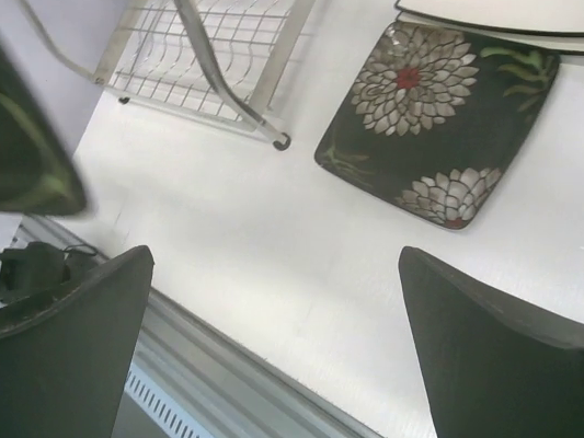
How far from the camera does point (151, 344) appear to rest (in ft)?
1.893

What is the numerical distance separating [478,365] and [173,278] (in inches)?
21.30

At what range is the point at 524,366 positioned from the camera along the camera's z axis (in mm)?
77

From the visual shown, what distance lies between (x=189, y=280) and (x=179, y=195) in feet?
0.437

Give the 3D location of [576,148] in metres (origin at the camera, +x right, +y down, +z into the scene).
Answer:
(0.253, -0.063, 0.385)

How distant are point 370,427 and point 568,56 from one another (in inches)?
15.71

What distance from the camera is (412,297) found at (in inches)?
5.54

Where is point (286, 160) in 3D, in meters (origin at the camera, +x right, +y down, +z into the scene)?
(-0.007, -0.075, 0.544)

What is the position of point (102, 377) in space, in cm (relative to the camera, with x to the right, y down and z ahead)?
(-4.9, 4.1, 11.0)

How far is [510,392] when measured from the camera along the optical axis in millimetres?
82

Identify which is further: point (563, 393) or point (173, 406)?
point (173, 406)

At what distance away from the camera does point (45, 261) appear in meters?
0.551

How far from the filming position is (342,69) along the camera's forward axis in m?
0.535

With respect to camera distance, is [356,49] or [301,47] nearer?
[356,49]

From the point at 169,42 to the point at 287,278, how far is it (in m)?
0.485

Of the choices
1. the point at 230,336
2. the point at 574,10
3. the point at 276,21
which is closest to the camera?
the point at 574,10

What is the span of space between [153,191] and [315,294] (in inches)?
12.93

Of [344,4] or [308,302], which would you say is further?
[344,4]

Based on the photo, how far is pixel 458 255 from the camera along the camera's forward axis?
41.2cm

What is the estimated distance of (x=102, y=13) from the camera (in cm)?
81.3

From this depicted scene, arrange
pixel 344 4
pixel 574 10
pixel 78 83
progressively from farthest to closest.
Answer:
pixel 78 83 → pixel 344 4 → pixel 574 10

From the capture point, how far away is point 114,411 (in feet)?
0.391

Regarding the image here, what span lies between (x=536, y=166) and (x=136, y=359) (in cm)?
53.4
